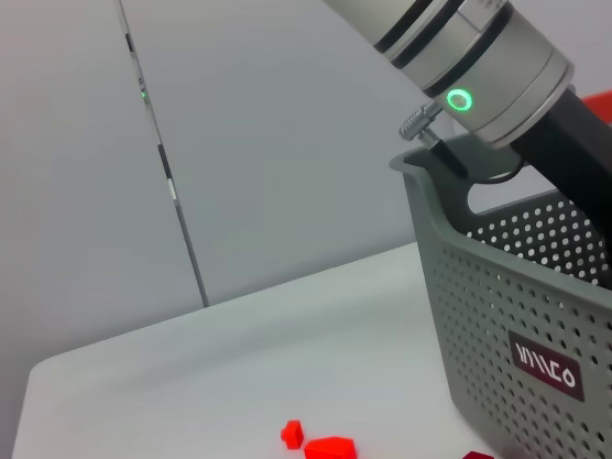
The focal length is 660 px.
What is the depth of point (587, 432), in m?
0.331
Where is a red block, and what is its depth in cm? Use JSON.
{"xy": [332, 455], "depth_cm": 48.0}
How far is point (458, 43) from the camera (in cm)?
33.7
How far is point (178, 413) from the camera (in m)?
0.618
